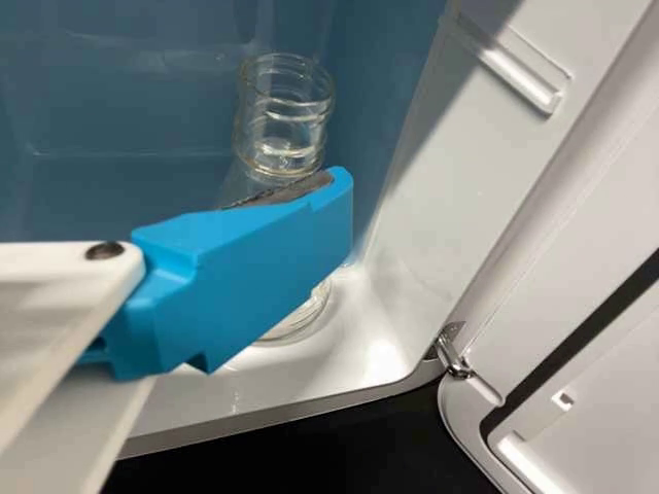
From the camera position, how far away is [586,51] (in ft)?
0.422

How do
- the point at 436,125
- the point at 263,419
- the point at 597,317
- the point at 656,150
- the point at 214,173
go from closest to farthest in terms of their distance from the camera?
1. the point at 656,150
2. the point at 597,317
3. the point at 436,125
4. the point at 263,419
5. the point at 214,173

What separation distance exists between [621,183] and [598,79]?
0.109ft

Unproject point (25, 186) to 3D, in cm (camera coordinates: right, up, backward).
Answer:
(-18.7, 3.8, -28.2)

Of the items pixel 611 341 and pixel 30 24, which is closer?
pixel 611 341

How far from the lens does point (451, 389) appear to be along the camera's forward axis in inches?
9.03

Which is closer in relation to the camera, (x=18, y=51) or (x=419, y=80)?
(x=419, y=80)

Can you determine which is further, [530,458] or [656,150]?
[530,458]

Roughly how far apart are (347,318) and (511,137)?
14.0cm

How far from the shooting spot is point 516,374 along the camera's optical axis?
0.195 meters

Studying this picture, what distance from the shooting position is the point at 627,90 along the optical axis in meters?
0.129

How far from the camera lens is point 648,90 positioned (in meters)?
0.126

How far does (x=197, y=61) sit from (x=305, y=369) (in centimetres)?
20.1

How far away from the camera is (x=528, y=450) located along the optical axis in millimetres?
211

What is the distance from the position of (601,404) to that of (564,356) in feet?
0.078

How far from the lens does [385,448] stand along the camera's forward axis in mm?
238

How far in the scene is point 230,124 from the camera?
0.324 m

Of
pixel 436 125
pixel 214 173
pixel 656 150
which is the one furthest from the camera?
pixel 214 173

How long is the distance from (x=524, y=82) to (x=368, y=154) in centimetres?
11.6

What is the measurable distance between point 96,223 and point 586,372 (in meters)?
0.268

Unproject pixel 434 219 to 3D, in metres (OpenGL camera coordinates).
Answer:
(0.050, 0.013, -0.206)

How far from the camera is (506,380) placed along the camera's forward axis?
0.657ft

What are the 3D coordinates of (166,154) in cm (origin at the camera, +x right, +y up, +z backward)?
(-11.3, 6.6, -32.1)
